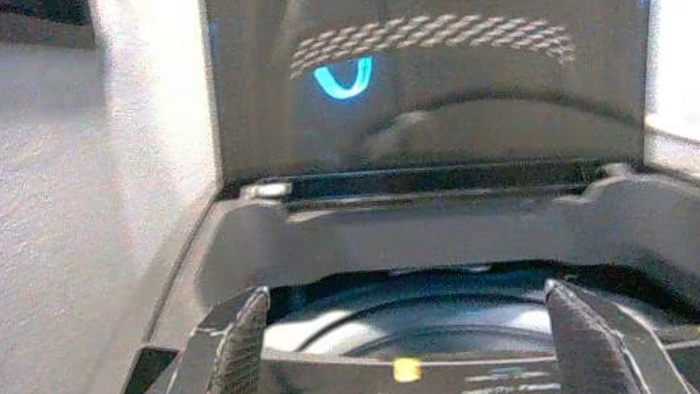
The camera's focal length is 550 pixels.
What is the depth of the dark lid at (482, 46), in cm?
51.1
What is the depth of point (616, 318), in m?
0.089
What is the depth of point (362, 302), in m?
0.563
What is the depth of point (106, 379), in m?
0.259
